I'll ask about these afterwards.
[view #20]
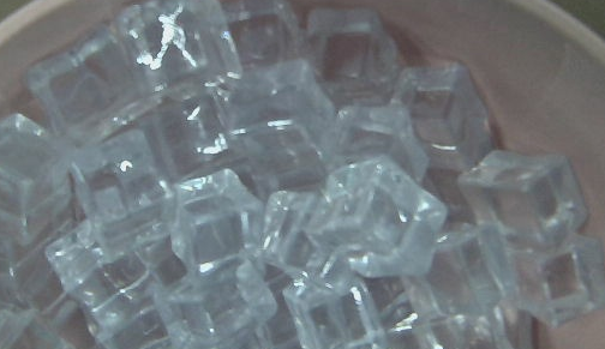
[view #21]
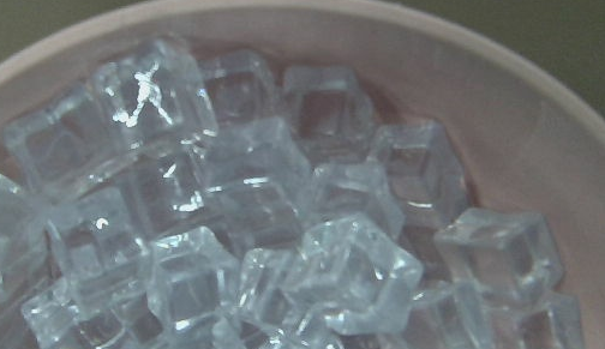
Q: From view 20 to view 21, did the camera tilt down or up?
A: up
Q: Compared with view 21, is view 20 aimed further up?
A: no
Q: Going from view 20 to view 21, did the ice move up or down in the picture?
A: down
